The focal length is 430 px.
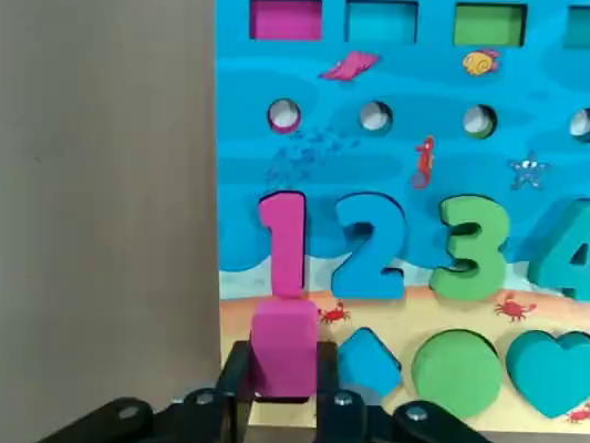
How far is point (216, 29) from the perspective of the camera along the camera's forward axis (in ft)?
0.491

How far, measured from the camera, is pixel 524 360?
6.35 inches

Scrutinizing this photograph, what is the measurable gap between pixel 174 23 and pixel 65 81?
1.79 inches

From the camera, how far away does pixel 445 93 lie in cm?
15.0

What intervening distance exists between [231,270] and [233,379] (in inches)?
2.01

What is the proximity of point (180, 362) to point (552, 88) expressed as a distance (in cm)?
17.6

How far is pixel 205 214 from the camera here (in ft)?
0.545

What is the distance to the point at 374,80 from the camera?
0.492 ft

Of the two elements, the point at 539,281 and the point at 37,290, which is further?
the point at 37,290

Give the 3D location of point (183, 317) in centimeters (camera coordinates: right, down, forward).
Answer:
(-4.5, 3.9, 17.4)

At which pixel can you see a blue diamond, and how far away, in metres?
(366,361), 0.165 metres

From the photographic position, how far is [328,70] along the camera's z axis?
0.150 m

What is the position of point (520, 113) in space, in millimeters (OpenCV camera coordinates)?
(81, -39, 150)

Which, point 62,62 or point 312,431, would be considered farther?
point 312,431

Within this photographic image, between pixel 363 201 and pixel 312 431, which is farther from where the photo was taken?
pixel 312 431

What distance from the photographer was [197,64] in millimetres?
157

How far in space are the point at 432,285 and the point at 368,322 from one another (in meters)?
0.029

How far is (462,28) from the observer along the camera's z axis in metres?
0.148
